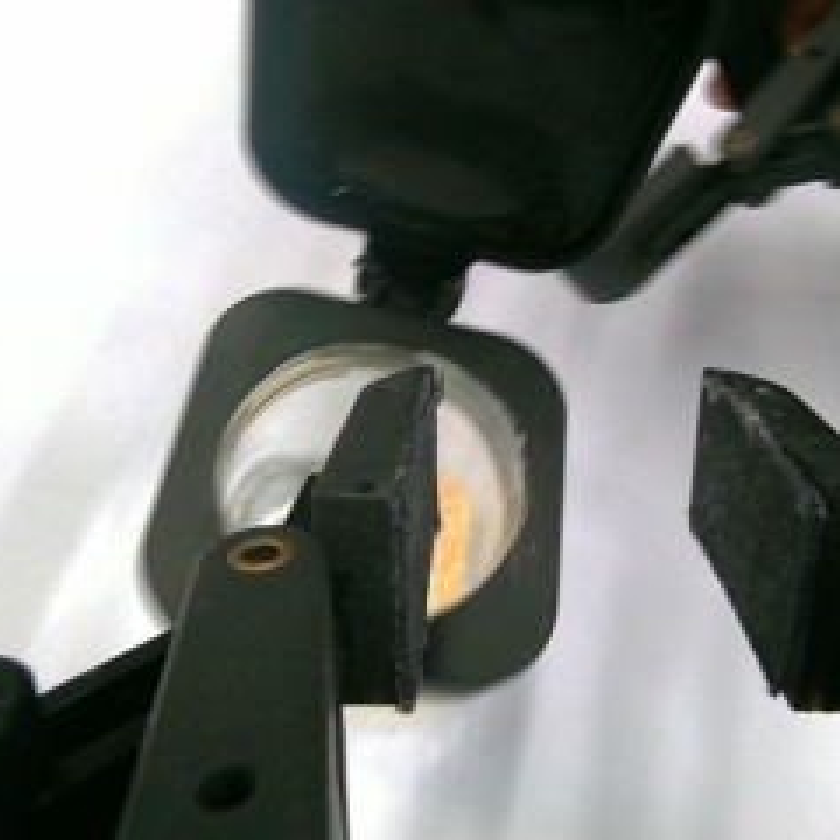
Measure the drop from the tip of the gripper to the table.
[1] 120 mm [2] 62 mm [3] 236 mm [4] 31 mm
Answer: [1]
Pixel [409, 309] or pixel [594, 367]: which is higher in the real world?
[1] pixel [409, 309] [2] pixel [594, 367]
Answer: [1]
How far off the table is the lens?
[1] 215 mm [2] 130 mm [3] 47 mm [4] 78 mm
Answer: [1]
